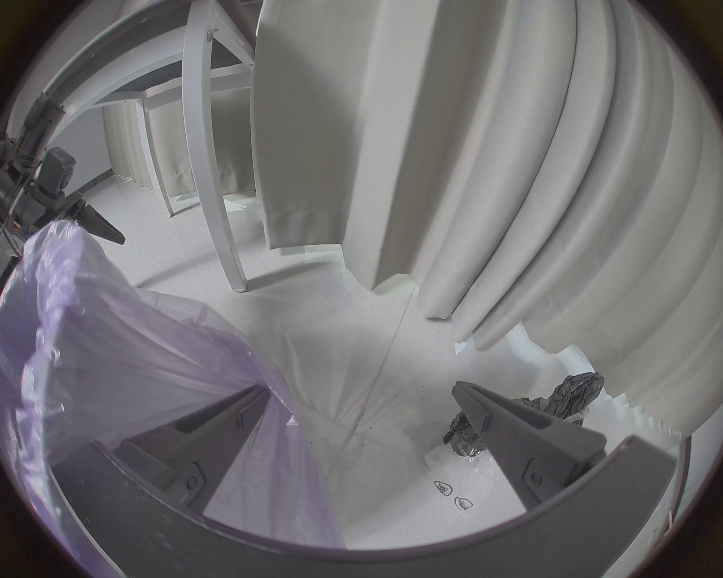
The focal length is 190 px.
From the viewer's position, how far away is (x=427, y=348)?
11.59 inches

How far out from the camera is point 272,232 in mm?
349

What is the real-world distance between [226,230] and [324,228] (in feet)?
0.623

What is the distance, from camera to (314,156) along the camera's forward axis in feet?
0.898

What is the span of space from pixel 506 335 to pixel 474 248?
0.247 metres

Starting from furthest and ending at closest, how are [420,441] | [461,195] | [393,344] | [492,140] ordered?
[393,344], [461,195], [420,441], [492,140]

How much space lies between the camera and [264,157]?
0.250 metres

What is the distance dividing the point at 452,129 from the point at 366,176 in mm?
132

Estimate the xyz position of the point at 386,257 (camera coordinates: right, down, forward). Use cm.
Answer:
(3.8, -4.9, 29.1)

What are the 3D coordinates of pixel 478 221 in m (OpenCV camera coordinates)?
(0.130, -0.076, 0.191)

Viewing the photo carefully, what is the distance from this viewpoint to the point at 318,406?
215mm

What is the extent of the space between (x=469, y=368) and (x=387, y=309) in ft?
0.560

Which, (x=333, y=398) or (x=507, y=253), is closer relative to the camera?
(x=507, y=253)

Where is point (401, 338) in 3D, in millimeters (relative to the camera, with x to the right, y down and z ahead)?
(63, 77, 301)

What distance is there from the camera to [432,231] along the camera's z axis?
0.971 ft

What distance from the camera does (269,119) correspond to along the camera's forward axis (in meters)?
0.209

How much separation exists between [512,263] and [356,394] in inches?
9.61

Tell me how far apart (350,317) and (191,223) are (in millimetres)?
558

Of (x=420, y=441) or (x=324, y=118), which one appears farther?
(x=324, y=118)

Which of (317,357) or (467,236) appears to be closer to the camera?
(467,236)

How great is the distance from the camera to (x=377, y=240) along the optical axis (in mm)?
264

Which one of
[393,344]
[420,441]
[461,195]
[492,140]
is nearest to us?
[492,140]

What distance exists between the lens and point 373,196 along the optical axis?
0.778 ft
